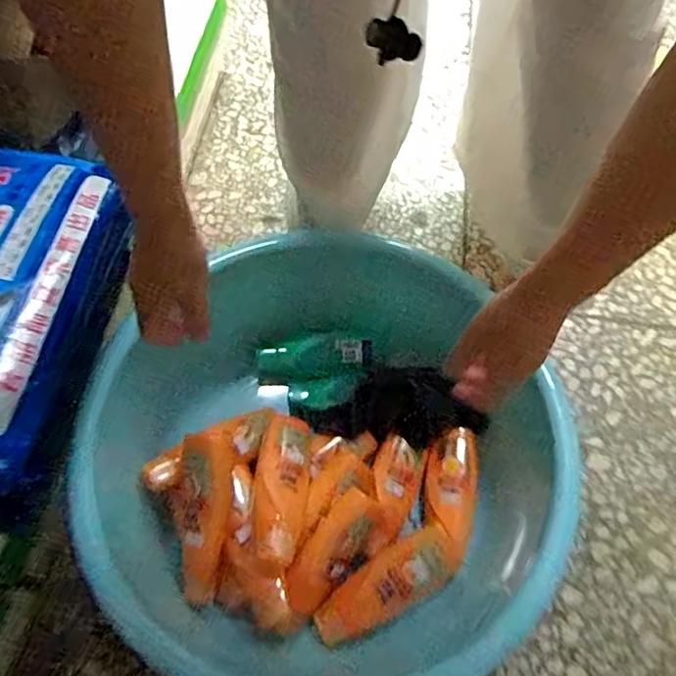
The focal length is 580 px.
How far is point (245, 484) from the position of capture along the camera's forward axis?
0.616 meters

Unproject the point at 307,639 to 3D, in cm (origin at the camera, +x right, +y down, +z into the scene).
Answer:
(-3.1, 30.5, 58.6)

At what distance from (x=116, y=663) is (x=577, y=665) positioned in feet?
1.567

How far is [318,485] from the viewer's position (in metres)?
0.635

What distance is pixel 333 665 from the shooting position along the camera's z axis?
0.564 meters

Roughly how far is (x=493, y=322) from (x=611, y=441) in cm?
41.8

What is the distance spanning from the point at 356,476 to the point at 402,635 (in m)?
0.161

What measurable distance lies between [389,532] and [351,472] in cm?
7.7

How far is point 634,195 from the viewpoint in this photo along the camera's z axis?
319mm

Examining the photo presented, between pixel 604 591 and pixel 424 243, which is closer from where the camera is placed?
pixel 604 591

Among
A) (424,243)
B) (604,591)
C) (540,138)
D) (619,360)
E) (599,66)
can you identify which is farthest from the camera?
(424,243)

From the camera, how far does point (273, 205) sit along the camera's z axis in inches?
34.56

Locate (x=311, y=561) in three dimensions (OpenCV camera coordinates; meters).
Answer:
(-0.028, 0.229, 0.591)

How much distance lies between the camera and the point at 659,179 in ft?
1.007

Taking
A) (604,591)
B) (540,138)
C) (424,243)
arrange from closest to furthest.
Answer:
1. (540,138)
2. (604,591)
3. (424,243)

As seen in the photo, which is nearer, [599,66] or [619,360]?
[599,66]

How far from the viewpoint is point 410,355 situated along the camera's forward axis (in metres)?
0.710

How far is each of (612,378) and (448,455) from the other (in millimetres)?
262

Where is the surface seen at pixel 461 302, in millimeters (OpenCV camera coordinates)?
(152, -44, 709)

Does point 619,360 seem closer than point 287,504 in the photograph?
No

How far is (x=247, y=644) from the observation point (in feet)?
1.900

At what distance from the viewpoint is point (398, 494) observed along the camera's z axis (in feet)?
2.136

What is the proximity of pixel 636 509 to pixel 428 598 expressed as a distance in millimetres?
285
